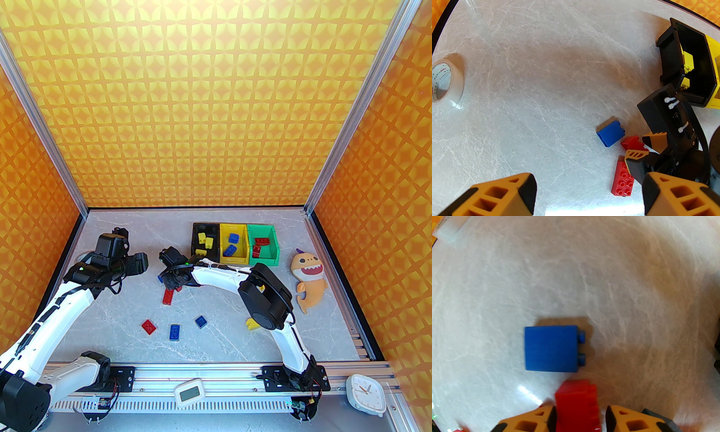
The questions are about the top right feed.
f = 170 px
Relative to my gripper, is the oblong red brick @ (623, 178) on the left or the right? Horizontally, the oblong red brick @ (623, 178) is offset from the gripper to the right.
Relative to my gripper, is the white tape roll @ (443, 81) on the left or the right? Horizontally, the white tape roll @ (443, 81) is offset from the gripper to the left.
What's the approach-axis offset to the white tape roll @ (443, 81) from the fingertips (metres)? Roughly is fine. The approach depth from the fingertips to the white tape roll @ (443, 81) is about 0.19 metres.
